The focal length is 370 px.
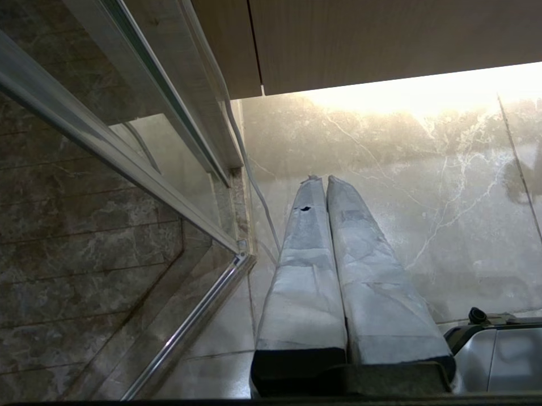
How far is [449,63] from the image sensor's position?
0.55 metres

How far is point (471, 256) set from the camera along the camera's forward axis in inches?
27.15

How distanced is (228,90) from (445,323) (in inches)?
21.74

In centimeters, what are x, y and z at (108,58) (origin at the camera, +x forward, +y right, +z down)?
(25.9, -11.2, -9.9)

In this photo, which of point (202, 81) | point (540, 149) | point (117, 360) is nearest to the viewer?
point (202, 81)

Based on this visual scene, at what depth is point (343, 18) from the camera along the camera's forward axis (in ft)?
1.42

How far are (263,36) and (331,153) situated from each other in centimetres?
35.9

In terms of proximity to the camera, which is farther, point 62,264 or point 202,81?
point 62,264

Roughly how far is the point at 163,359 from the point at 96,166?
398 mm

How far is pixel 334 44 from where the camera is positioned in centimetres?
47.7

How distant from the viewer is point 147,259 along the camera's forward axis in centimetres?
69.1

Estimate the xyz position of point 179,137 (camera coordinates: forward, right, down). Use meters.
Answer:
(0.415, -0.103, -0.072)

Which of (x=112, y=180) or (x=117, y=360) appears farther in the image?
(x=112, y=180)

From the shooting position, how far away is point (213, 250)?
677 mm

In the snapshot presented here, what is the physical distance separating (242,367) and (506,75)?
791 mm

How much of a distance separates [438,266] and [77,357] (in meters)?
0.67

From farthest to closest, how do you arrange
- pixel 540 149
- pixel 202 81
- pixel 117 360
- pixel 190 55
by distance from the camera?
pixel 540 149, pixel 117 360, pixel 202 81, pixel 190 55

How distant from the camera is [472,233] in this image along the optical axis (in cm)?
70.1

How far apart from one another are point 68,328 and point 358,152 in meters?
0.64

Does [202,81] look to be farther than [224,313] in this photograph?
No

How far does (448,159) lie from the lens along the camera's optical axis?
2.444ft

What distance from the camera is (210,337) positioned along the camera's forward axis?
2.180 ft

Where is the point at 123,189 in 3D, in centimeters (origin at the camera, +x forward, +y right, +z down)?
(73.7, -29.3, -2.4)
